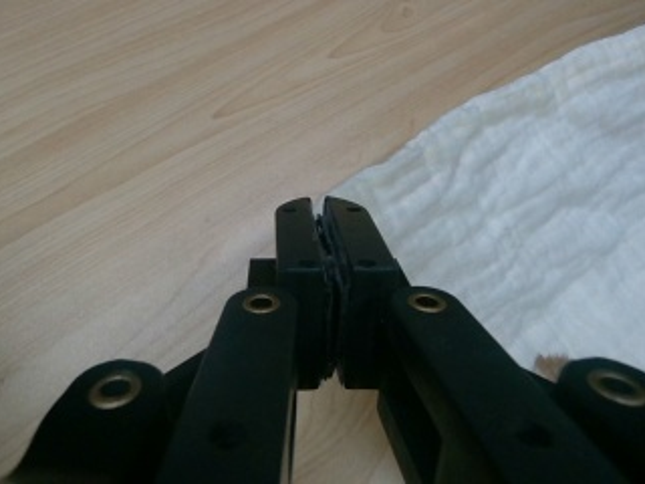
Prompt: Is the camera more than 140mm away from the spot at column 287, row 107? (Y/N)
Response: Y.

Prompt: what is distance between the spot at column 198, row 313 and the spot at column 406, row 311
Response: 124mm.

Prompt: Estimate the camera's range to the spot at column 420, row 75.
Response: 249mm.

Prompt: Next: the spot at column 607, row 257 or the spot at column 406, row 311, which is closer to the camera?
Response: The spot at column 406, row 311.

Prompt: Ranking the spot at column 198, row 313 and the spot at column 369, row 103 by distance from the camera, which comes out farther?
Response: The spot at column 369, row 103.

